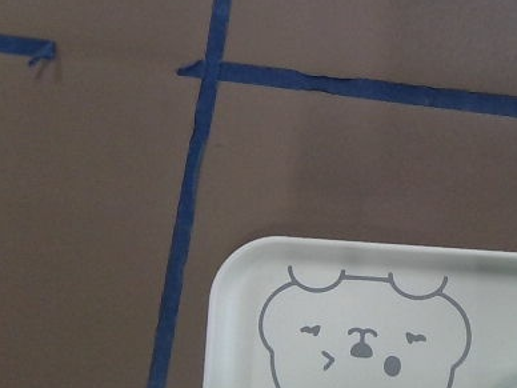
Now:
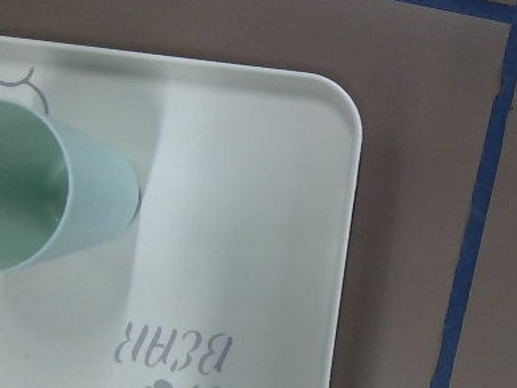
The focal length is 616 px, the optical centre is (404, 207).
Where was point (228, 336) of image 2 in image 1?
out of view
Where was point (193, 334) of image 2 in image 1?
out of view
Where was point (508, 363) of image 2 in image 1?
out of view
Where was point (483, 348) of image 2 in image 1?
out of view
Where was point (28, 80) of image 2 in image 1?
[442, 291]
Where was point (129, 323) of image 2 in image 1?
out of view
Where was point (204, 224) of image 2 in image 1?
out of view
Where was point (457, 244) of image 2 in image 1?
out of view
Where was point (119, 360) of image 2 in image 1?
out of view
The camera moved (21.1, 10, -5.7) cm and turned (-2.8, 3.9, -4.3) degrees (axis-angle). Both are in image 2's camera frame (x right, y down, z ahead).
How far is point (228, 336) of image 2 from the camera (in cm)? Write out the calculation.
Match in image 1: out of view, so can't triangulate
Depth by eye ≈ 34.5 cm
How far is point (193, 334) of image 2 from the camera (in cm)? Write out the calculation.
Match in image 1: out of view, so can't triangulate
Depth by eye ≈ 34.6 cm
